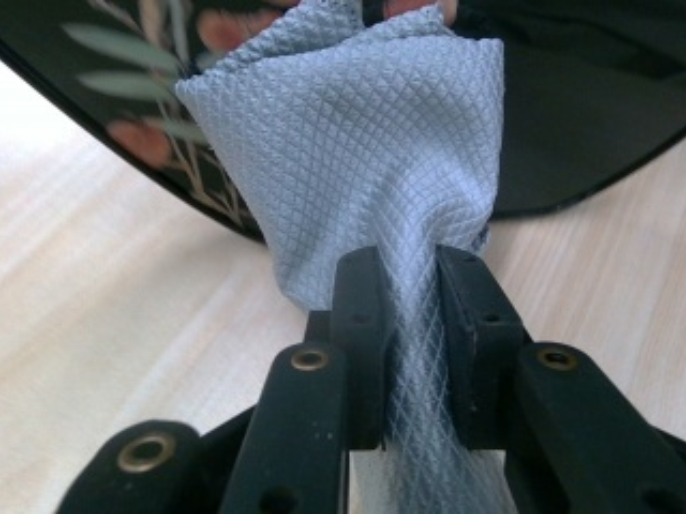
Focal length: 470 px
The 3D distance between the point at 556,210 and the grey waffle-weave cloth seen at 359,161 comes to 10.2 centimeters.
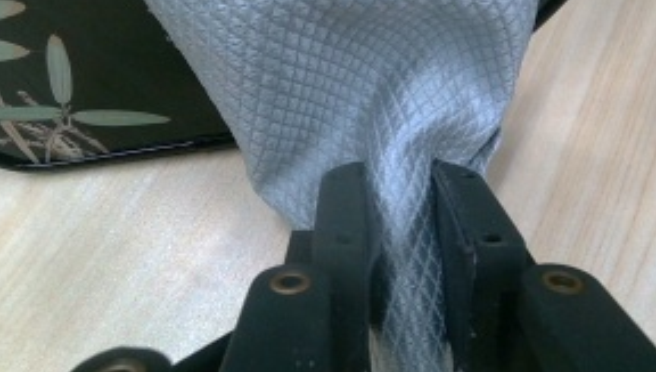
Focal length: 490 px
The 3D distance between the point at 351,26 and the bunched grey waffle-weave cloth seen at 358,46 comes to 0.4 centimeters.
